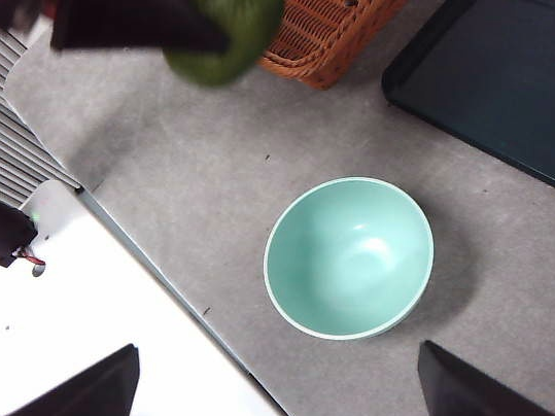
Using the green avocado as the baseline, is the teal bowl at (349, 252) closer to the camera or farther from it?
farther
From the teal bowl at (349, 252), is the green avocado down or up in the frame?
up
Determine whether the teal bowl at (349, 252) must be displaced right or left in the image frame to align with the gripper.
left
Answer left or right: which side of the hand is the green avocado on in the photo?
left
